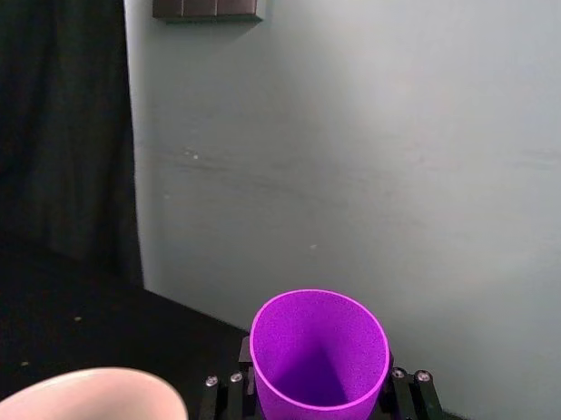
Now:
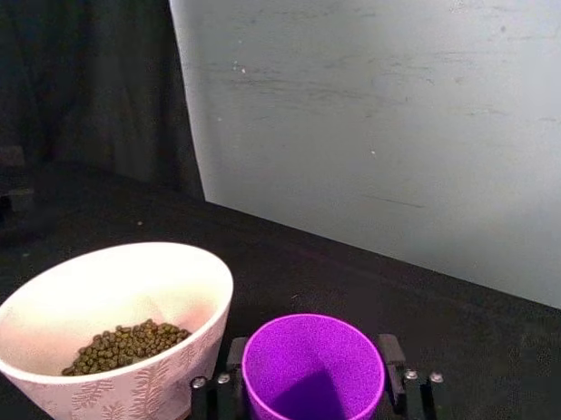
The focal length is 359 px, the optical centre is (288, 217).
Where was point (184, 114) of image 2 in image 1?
[132, 191]
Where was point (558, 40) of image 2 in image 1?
[462, 174]
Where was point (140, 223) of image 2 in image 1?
[78, 319]
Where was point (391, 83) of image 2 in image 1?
[332, 188]
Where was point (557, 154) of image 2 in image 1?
[466, 264]
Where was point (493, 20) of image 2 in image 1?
[414, 151]
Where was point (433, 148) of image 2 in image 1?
[366, 247]
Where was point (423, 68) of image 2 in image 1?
[359, 179]
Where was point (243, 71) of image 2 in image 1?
[196, 157]
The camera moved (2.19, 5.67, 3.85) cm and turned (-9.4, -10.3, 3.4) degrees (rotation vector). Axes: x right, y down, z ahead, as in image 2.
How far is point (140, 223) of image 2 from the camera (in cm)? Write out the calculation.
Same point in image 1: (78, 319)
Lens distortion: small
Without the rotation = (78, 319) rotated by (9.4, 10.3, -3.4) degrees = (166, 261)
Disparity in y = 261 - 223 = 38 px
Pixels from centre = 261 - 217 = 44 px
Depth = (focal length * move down - pixels from centre * move ahead) / disparity = (359 * 5.67 - 44 * 3.85) / 38 = (2035.53 - 169.4) / 38 = 1866.13 / 38 = 49.1 cm
